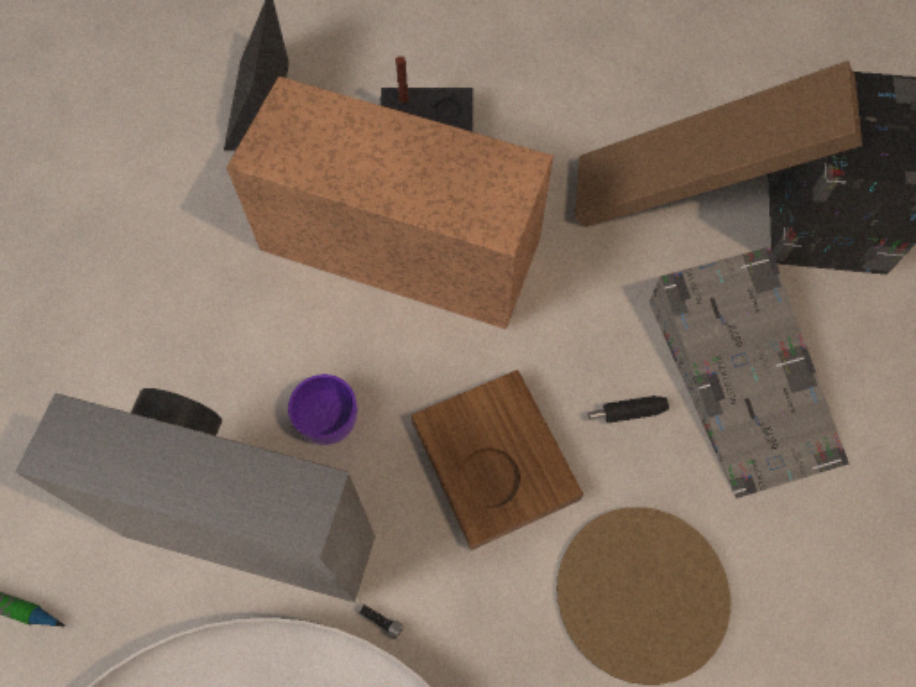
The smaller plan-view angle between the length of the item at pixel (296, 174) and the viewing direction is 70°.
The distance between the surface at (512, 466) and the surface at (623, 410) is 2.9in.
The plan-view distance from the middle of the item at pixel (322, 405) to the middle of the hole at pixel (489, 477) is 4.1in.
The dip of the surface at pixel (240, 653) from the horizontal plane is 28°.
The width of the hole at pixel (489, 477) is 1.4in.
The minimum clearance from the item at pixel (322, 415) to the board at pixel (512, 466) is 1.2in.
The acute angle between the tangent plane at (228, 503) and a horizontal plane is 0°.
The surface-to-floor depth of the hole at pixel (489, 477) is 0.2in.
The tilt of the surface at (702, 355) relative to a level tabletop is 15°.
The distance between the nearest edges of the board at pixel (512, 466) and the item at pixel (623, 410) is 1.0in.
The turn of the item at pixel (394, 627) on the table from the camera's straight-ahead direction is 59°.
